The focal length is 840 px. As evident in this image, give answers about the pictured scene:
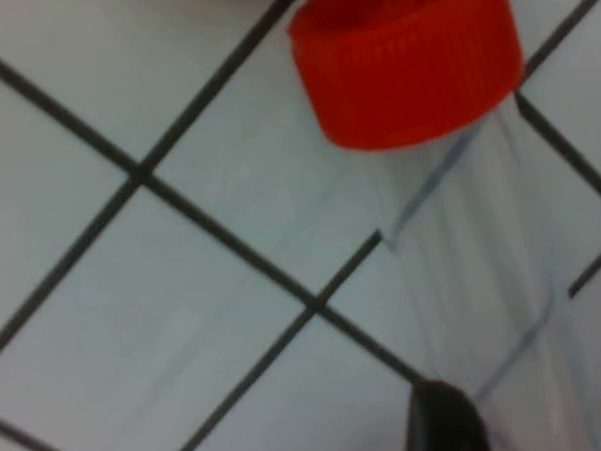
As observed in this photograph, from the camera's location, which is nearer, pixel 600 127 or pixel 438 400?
pixel 438 400

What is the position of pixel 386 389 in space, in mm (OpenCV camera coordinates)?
(20, 38, 198)

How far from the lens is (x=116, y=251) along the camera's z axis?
16.9 centimetres

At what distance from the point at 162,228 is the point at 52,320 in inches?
1.16

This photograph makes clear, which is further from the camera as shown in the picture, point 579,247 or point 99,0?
point 579,247

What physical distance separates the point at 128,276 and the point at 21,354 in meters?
0.03

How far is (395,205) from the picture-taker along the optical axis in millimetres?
186

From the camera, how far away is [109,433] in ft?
0.60

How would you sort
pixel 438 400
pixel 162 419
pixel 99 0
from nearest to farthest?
pixel 438 400 < pixel 99 0 < pixel 162 419

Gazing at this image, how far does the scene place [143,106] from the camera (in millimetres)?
161

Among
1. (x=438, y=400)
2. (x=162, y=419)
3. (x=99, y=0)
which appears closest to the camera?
(x=438, y=400)

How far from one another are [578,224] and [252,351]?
0.08 metres

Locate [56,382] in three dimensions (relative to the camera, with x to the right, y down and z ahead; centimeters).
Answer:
(-5.1, 3.3, 17.4)

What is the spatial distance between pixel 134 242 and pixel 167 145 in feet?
0.07

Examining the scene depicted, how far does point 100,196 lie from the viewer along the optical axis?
167 mm

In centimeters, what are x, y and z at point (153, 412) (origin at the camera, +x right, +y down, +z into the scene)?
(-3.3, 4.2, 18.6)

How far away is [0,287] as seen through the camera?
16.7 cm

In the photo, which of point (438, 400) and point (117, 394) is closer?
point (438, 400)

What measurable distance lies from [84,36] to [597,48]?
0.11 metres

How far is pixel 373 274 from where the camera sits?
0.620ft

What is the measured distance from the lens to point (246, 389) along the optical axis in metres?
0.19

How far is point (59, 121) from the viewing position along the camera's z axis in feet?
0.52

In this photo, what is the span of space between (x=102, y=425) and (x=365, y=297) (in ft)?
0.21
